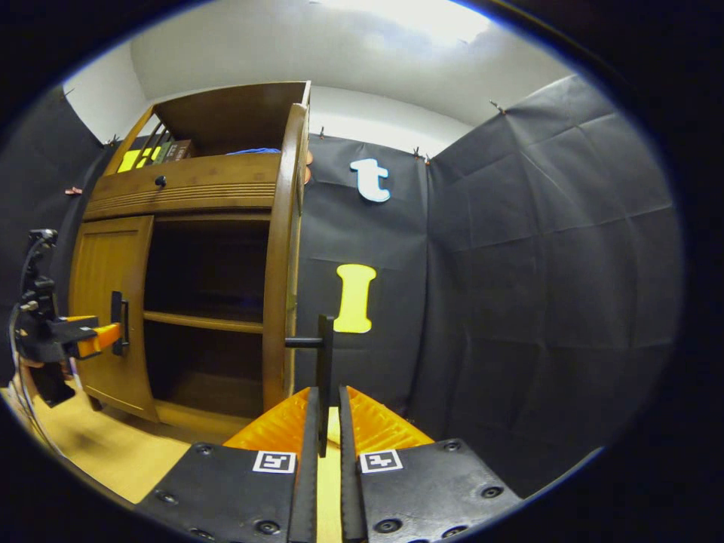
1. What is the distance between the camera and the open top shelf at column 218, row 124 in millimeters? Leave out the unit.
623
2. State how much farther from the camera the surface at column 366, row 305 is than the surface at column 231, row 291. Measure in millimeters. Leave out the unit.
312
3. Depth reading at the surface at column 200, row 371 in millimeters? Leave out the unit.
651
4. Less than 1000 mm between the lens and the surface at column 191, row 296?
yes
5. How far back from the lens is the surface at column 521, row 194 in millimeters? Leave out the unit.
648
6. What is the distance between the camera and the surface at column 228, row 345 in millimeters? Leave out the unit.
699
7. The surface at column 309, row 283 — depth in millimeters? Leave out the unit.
962
